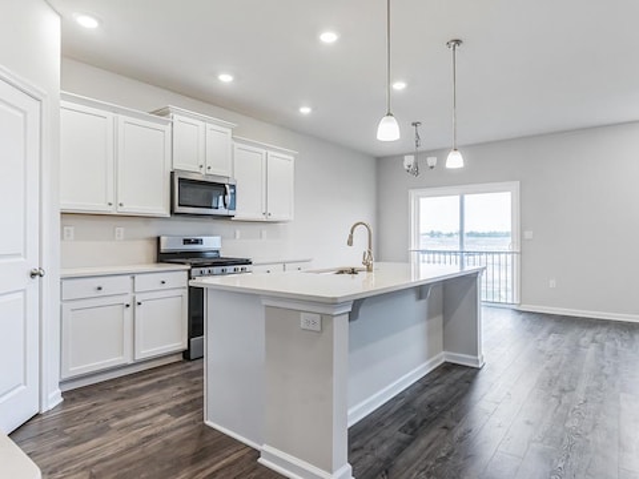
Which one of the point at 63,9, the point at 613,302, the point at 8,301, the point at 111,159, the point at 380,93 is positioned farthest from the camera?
the point at 613,302

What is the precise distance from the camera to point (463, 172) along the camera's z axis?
6638 millimetres

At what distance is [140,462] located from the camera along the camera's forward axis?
2.04 m

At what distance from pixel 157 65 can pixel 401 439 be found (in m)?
3.49

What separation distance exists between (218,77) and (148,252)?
1.78m

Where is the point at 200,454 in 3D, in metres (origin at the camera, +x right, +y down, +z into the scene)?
(-0.60, 1.09, 2.11)

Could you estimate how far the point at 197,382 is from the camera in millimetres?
3157

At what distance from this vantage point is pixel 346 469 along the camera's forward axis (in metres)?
1.87

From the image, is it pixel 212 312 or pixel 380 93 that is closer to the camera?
pixel 212 312

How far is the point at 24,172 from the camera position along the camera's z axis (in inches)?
96.3

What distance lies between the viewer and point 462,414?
2.57m

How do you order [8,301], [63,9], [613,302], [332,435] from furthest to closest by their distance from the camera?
[613,302], [63,9], [8,301], [332,435]

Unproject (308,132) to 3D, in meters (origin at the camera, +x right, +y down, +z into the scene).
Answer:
(-0.15, -1.53, 5.88)

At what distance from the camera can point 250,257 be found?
516 cm

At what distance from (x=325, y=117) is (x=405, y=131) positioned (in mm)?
1265

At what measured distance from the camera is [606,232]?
17.7 ft

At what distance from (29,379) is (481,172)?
6.15 m

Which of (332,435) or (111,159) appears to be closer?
(332,435)

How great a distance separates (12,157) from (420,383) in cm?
303

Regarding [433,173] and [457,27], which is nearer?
[457,27]

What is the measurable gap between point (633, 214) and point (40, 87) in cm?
638

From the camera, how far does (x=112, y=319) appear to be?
3.19 m

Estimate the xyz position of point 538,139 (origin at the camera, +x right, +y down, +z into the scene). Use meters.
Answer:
(3.19, -1.47, 5.93)
